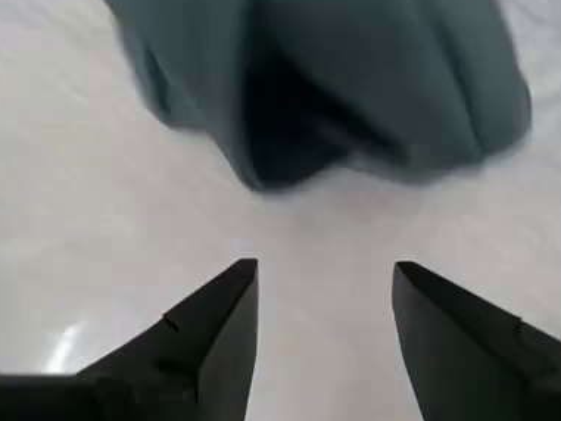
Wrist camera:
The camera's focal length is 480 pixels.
Depth check: which is nearer the camera, the spot at pixel (72, 221) or the spot at pixel (392, 146)?
=> the spot at pixel (392, 146)
Distance of the spot at pixel (336, 302) from the lens? No need to be exact.
=> about 0.23 metres
How far into the scene is the spot at pixel (345, 295), counting from the camera? No need to be exact.
=> about 0.23 metres
Estimate the distance between the camera and the spot at pixel (155, 180). No need to be exact.
=> about 0.24 metres
I want to know how far the spot at pixel (529, 296) is from the camera. No need to be exact.
=> about 0.22 metres
How far is it from the spot at pixel (529, 296) over to the spot at pixel (155, 180)? No need to be exact.
=> about 0.18 metres
